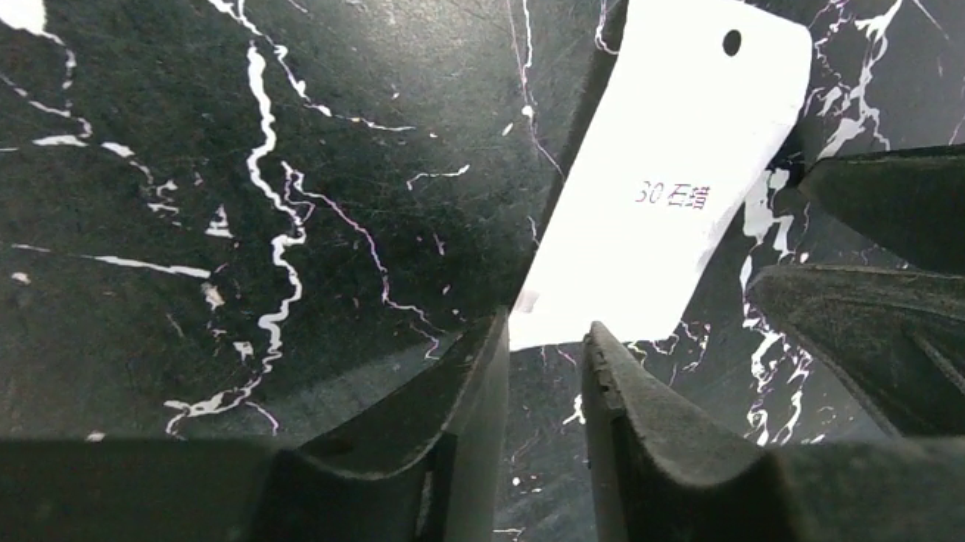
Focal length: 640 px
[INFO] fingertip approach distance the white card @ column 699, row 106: 4 centimeters.
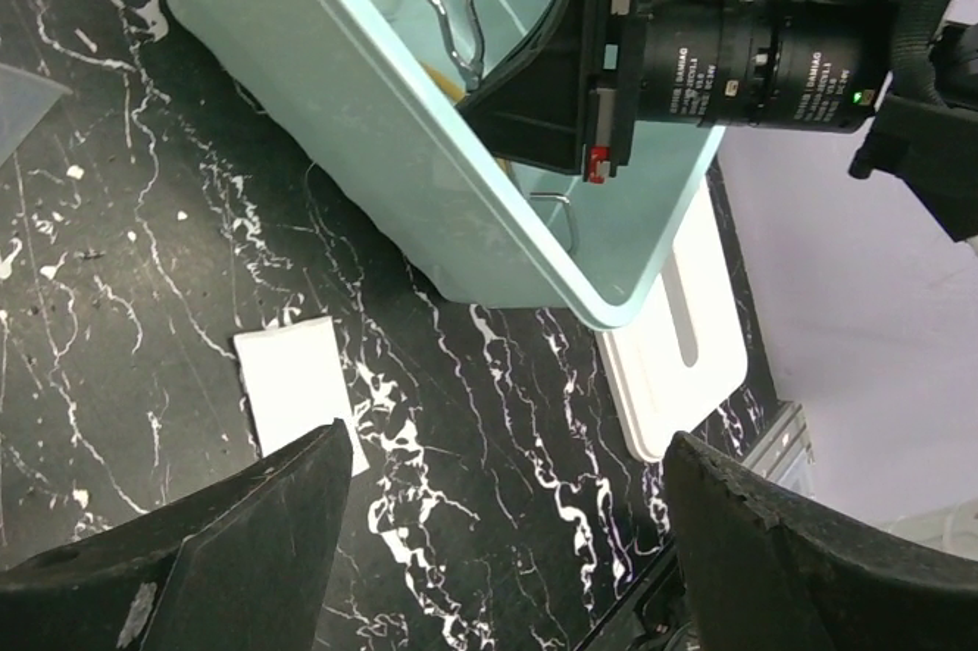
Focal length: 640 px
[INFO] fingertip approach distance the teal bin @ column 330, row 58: 20 centimeters.
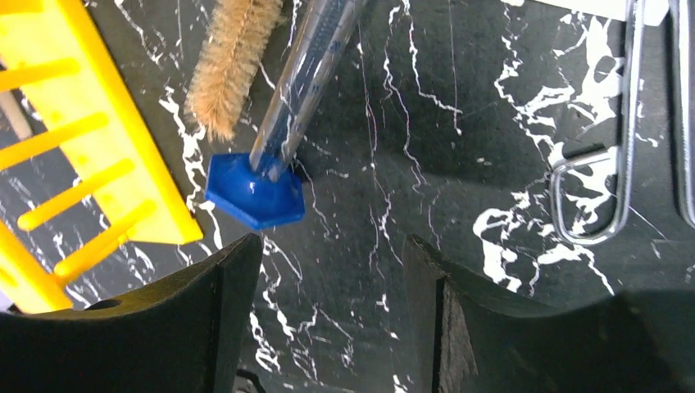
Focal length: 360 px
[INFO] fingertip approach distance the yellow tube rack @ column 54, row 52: 11 centimeters.
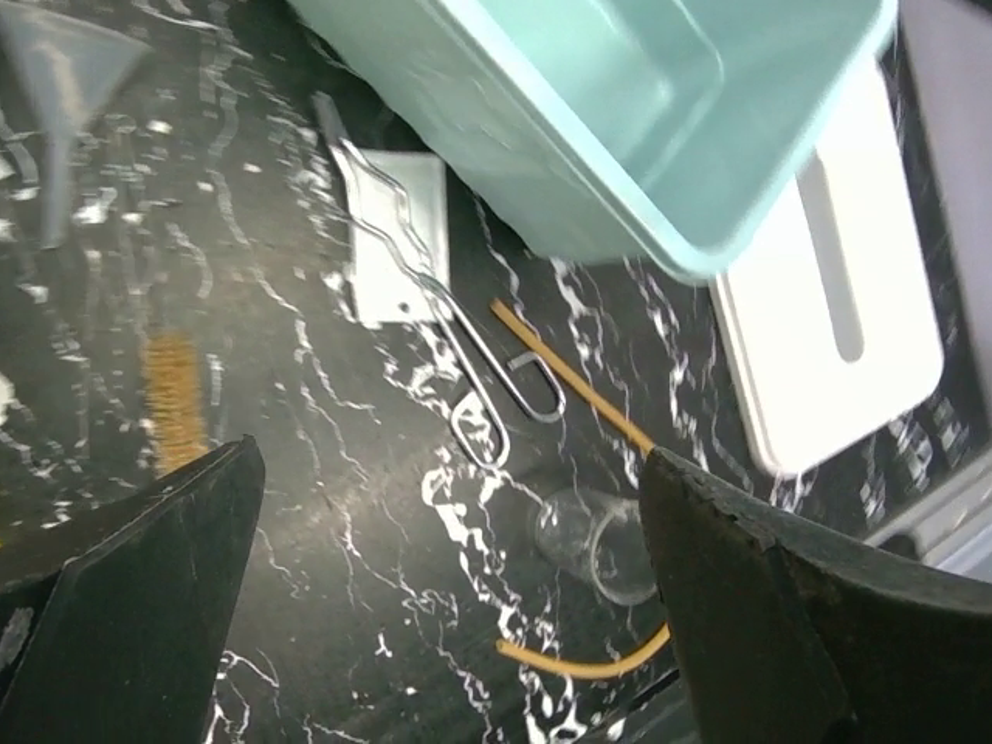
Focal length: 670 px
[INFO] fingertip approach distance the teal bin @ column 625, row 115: 34 centimeters.
